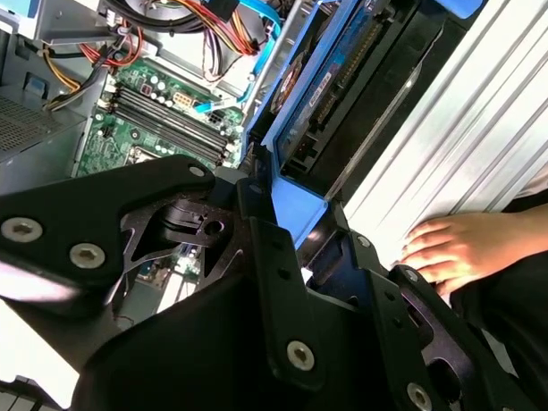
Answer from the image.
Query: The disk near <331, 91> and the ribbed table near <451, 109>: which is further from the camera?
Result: ribbed table
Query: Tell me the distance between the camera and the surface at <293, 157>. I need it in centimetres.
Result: 14.2
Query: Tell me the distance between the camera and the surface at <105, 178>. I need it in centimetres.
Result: 8.6
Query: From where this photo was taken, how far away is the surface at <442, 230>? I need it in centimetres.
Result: 46.1
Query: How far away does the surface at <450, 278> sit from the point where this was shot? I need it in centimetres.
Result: 45.5
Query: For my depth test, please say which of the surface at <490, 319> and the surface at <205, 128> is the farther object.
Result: surface at <490, 319>
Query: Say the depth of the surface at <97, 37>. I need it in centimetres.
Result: 31.4
